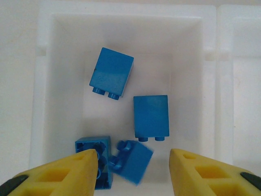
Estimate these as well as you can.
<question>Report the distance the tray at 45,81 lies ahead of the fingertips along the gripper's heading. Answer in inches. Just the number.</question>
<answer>1.2</answer>
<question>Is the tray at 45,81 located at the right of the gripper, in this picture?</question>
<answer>No.</answer>
